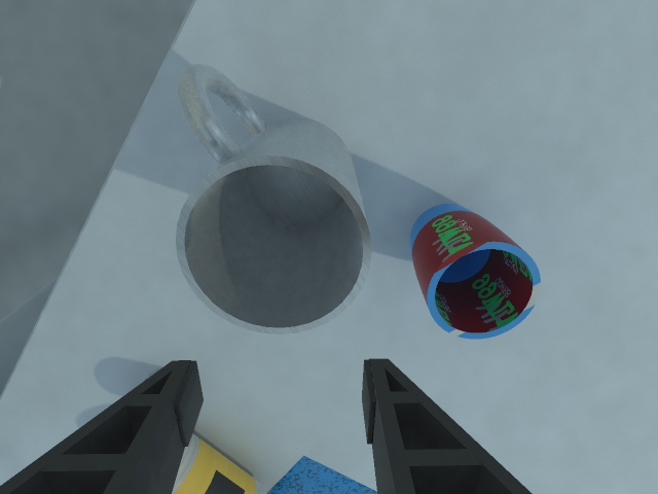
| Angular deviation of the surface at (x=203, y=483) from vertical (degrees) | 28 |
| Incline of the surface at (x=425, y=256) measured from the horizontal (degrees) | 89 |
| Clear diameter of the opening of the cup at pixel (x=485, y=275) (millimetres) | 47 |
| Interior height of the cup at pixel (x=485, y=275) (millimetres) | 70 |
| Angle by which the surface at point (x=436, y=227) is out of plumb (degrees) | 3 |
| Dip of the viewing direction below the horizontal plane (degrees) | 66 |
